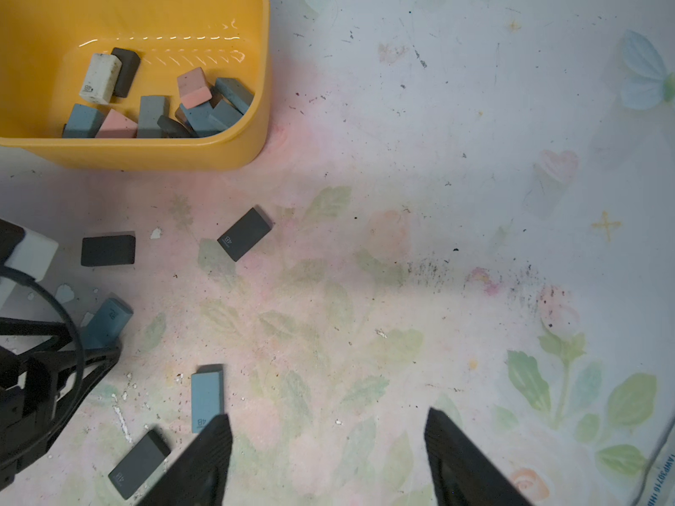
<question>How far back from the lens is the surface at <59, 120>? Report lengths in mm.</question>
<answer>It's roughly 279 mm from the lens.</answer>
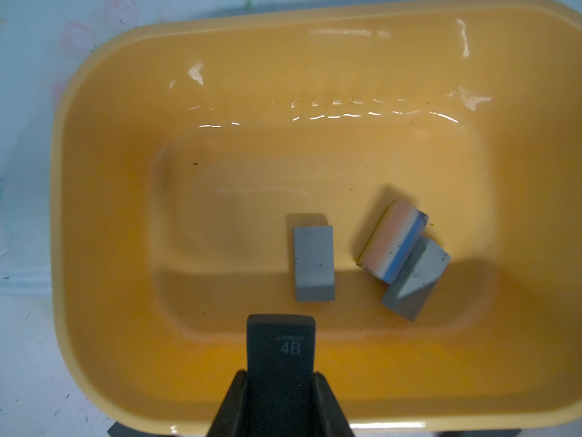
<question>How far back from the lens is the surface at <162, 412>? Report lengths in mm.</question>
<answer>It's roughly 102 mm from the lens.</answer>
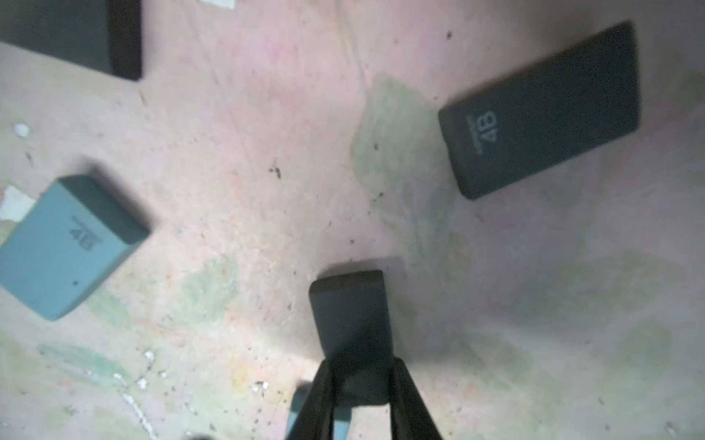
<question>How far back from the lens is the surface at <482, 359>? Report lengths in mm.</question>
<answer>It's roughly 99 mm from the lens.</answer>
